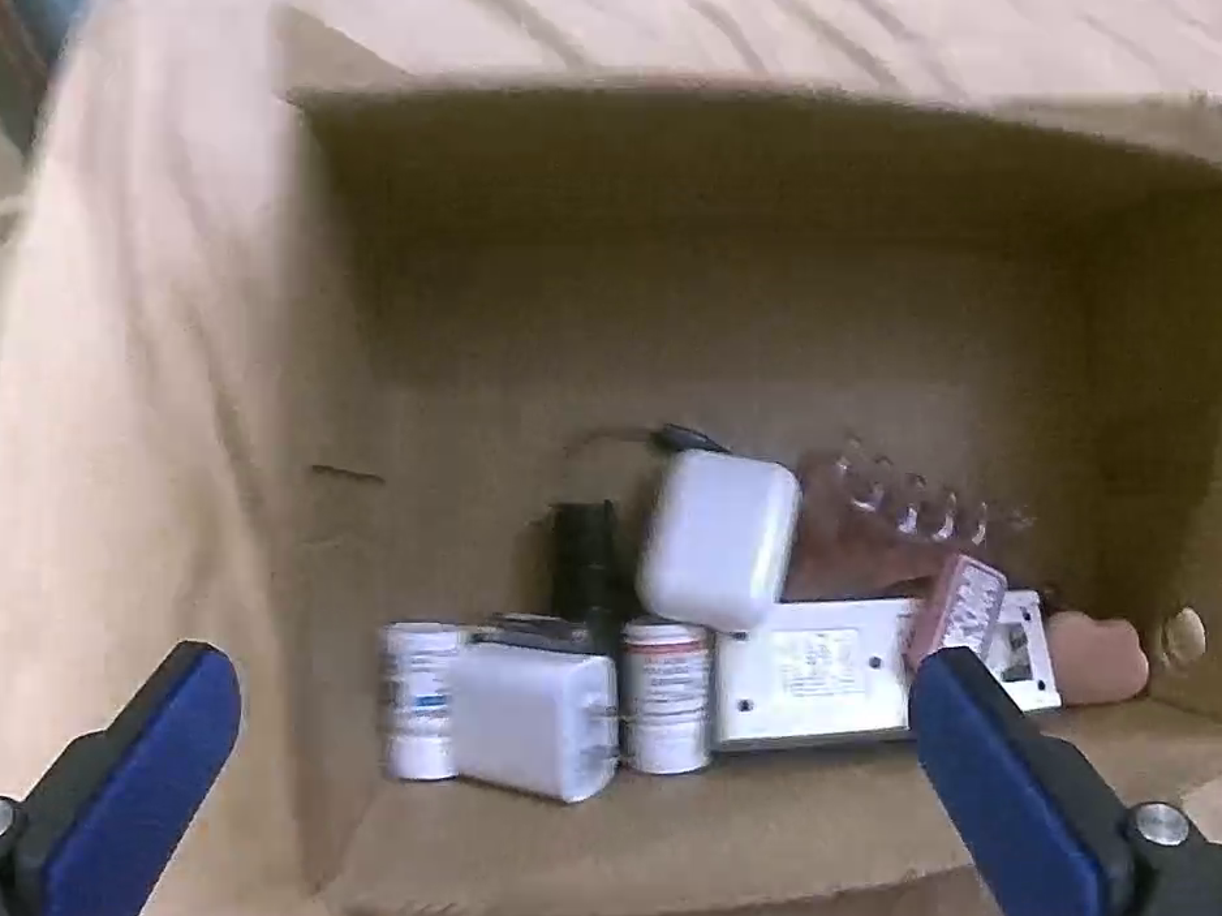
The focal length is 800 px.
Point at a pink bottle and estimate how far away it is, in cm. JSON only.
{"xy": [966, 613], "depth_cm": 23.3}
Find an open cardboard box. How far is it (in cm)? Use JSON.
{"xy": [1171, 310], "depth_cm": 22.5}
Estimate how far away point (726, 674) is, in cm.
23.2
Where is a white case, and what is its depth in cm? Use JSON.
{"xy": [718, 541], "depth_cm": 23.6}
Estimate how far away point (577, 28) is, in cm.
42.7
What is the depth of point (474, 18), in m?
0.42
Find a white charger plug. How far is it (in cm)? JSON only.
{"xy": [536, 723], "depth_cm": 21.6}
